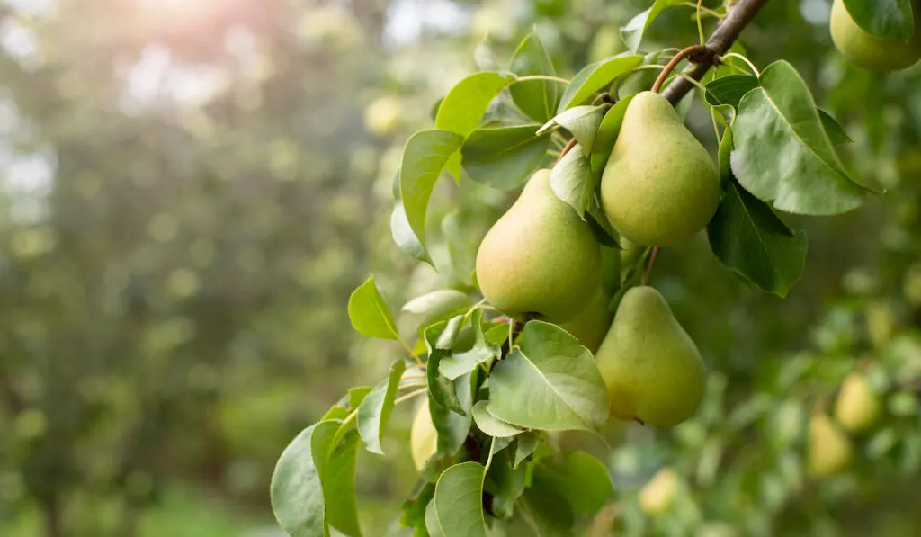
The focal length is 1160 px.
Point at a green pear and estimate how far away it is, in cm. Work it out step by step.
Location: (658, 176)
Edges: (648, 91), (666, 244)
Size in the image = sqrt((666 - 648)^2 + (244 - 91)^2) = 154 px
Physical size: about 9.0 cm
Distance from the camera = focal length * physical size / size in the image = 1160 * 9.0 / 154 = 67.8 cm
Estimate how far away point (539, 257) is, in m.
0.683
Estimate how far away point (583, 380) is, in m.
0.660
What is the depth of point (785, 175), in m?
0.647
